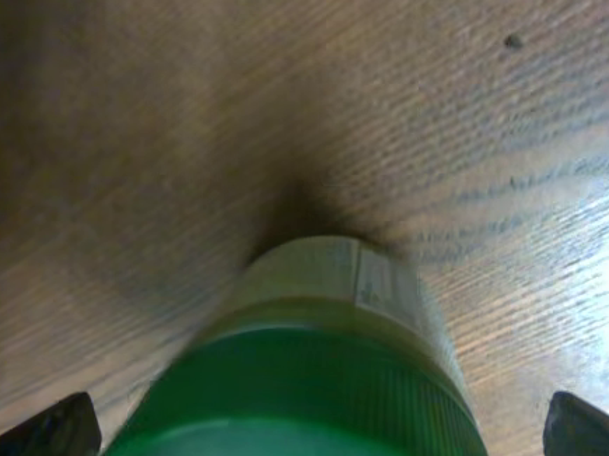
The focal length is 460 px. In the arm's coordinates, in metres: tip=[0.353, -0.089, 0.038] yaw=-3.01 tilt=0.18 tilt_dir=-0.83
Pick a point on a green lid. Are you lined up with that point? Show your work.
Green lid: at (300, 406)
Spot straight below the gripper: (341, 319)
Offset right in the image ≈ 0.000 m
Offset up in the image ≈ 0.025 m (measured in the arm's xy plane; from this camera angle, the point appears below the landing spot)
Image right, in the arm's axes = (cos(yaw), sin(yaw)) = (cos(-3.01), sin(-3.01)) = (-0.991, -0.131)
Image up, in the arm's axes = (-sin(yaw), cos(yaw)) = (0.131, -0.991)
Move = offset right × image right + offset up × image up = 0.000 × (-0.991, -0.131) + 0.025 × (0.131, -0.991) = (0.003, -0.025) m
Goal = tip + move = (0.353, -0.089) + (0.003, -0.025) = (0.356, -0.114) m
Length of the move = √(0.003² + (-0.025)²) = 0.025 m
Lined up (within 0.02 m)? 0.025 ≥ 0.02, so no
